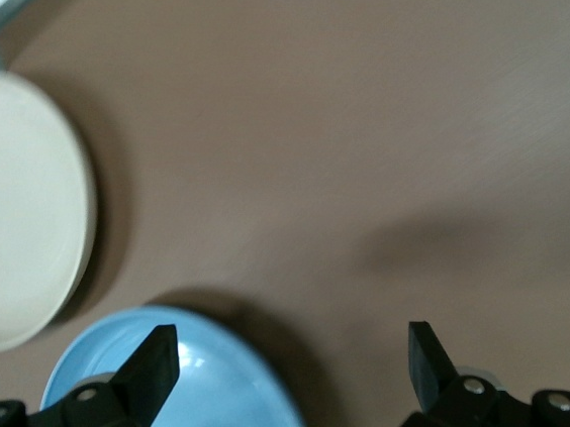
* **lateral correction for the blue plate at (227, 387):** Left.
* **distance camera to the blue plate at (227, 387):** 236 mm.
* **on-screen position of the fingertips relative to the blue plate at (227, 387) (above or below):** Above.
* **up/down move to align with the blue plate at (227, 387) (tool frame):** 70 mm down.
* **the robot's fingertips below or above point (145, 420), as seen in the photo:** Above.
